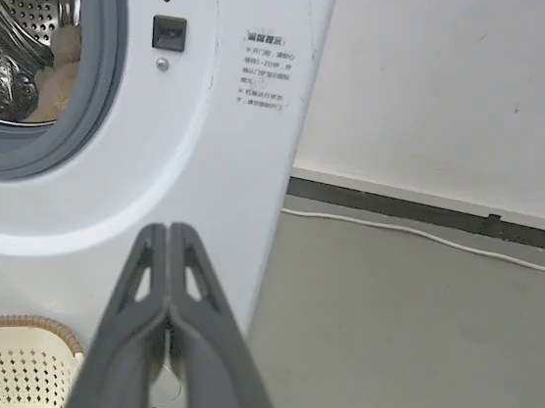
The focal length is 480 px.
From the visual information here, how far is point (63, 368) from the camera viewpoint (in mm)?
498

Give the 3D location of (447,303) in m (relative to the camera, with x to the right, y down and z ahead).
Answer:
(0.271, 0.160, 0.852)

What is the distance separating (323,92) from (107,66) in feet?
1.920

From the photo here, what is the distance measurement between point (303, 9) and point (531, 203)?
0.796 m

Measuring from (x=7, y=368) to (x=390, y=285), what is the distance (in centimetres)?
61.1

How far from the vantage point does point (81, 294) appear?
453 mm

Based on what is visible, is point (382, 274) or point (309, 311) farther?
point (382, 274)

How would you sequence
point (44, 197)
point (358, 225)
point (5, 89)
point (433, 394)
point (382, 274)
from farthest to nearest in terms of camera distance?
point (358, 225), point (382, 274), point (433, 394), point (5, 89), point (44, 197)

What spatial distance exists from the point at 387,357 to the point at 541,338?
257 millimetres

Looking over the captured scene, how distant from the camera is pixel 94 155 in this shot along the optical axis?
377 millimetres

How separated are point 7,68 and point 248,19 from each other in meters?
0.522

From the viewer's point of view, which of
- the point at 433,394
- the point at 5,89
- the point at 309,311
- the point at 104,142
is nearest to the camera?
the point at 104,142

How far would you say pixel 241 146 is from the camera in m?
0.332

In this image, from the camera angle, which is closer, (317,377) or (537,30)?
(317,377)

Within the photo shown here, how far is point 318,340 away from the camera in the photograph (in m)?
0.741

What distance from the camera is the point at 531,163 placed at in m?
0.905

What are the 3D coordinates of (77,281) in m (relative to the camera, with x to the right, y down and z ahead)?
(-0.190, 0.076, 0.441)

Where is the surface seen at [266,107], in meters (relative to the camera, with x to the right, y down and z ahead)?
(-0.006, -0.062, 0.314)

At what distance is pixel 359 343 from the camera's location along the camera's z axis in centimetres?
75.2

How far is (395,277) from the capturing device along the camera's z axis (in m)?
0.877

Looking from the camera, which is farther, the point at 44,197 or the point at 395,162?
the point at 395,162

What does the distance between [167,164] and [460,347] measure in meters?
0.599

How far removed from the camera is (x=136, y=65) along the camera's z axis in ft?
1.074
